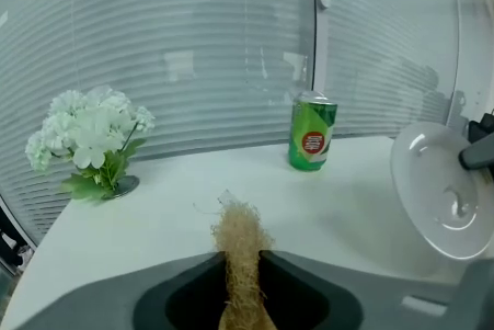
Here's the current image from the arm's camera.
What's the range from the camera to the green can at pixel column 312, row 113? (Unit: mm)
215

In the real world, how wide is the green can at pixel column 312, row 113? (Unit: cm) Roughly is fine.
6

